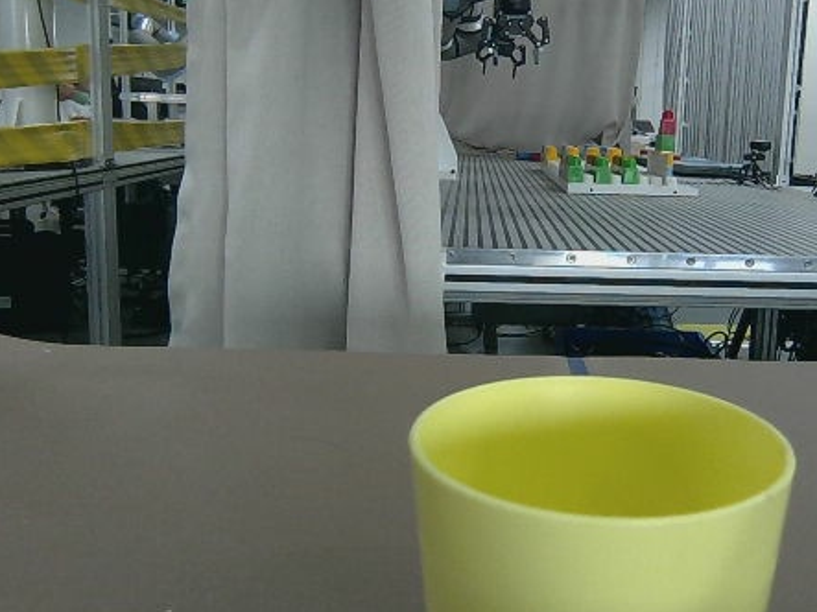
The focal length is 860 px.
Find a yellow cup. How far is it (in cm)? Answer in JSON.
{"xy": [532, 557], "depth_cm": 14.3}
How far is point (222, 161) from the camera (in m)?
1.024
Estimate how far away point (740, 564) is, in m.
0.150
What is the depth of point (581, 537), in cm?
14.0
